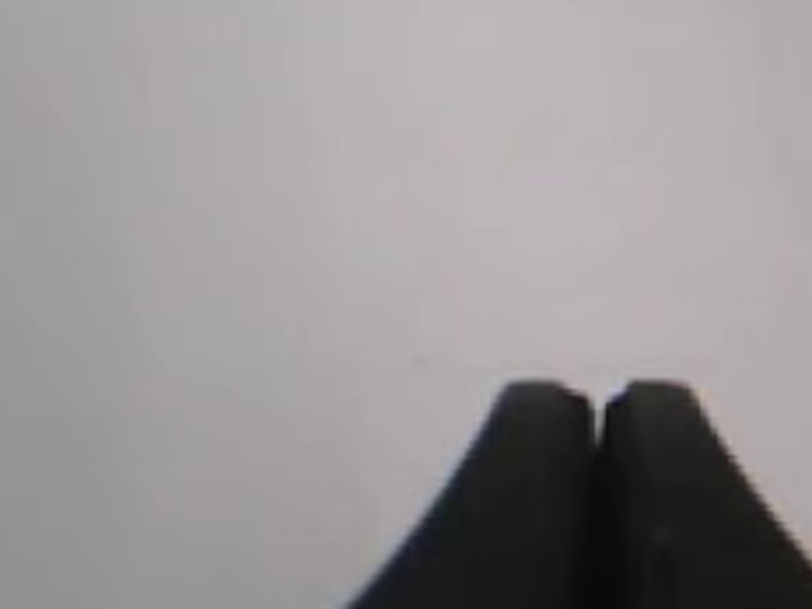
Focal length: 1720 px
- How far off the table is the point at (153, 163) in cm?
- around 0.0 cm
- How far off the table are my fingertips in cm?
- around 8.7 cm
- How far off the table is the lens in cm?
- around 20.5 cm
